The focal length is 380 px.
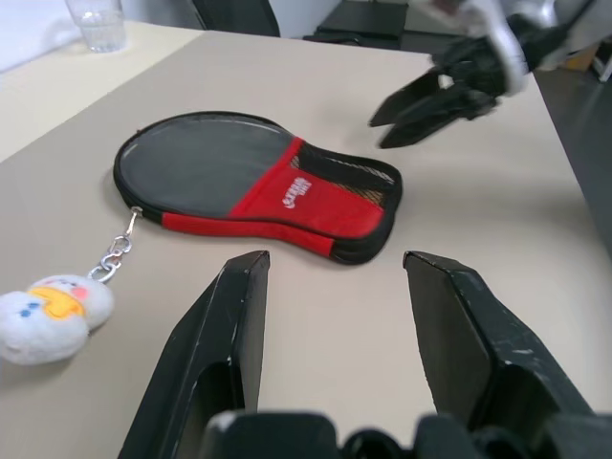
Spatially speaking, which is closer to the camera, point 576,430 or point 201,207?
point 576,430

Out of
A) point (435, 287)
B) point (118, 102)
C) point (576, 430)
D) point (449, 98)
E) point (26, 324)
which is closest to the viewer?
point (576, 430)

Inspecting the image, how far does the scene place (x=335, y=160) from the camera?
37.5 centimetres

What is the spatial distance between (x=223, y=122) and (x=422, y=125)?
0.222 meters

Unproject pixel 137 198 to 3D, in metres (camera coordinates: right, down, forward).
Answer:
(-0.144, -0.028, 0.320)

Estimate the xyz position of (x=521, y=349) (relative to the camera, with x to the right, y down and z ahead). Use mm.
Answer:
(35, 20, 61)

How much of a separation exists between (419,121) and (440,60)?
52 mm

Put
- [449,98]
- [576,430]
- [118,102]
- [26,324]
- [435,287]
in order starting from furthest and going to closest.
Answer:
[118,102]
[449,98]
[26,324]
[435,287]
[576,430]

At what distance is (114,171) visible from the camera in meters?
0.348

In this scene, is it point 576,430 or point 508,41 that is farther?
point 508,41

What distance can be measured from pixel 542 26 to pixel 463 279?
0.284 meters

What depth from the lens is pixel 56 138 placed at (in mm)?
419

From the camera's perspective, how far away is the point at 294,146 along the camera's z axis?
1.281 ft

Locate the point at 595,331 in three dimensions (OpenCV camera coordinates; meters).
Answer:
(0.198, 0.069, 0.256)

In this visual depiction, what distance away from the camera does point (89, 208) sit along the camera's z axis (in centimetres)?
32.6

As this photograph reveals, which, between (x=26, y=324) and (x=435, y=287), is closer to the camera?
(x=435, y=287)

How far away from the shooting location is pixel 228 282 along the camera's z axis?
7.4 centimetres

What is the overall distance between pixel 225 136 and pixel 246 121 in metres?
0.035

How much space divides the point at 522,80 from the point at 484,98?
0.088 feet

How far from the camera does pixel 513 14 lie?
26.6 cm

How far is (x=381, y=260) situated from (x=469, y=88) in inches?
5.71

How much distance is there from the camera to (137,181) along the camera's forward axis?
337 millimetres

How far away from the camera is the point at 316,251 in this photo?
0.970 feet
